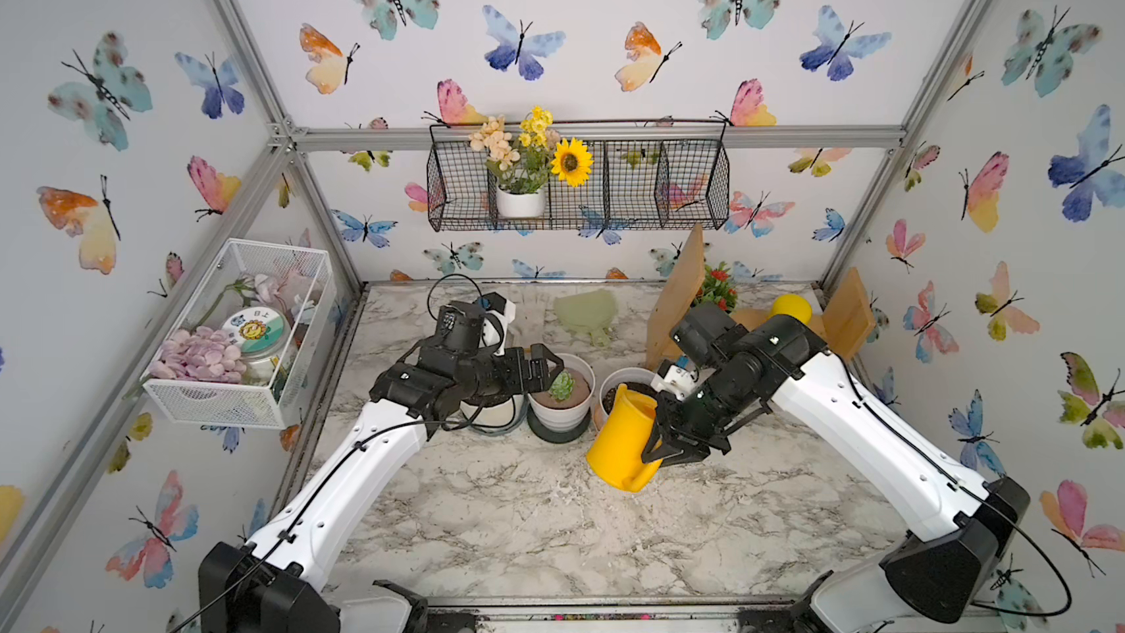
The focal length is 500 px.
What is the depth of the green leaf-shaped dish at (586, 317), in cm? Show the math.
Physical size: about 13.2 cm
Edge pixels: (559, 317), (614, 317)
Size in pixels = 614 - 559 = 55 px
Distance from the camera = focal length * physical size / size in pixels = 500 * 13.2 / 55 = 120.0 cm
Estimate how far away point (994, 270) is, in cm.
76.9
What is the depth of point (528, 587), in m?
0.809
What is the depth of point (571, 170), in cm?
83.2
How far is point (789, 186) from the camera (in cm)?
104.8
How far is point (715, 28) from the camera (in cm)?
83.3
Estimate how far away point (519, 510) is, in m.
0.880
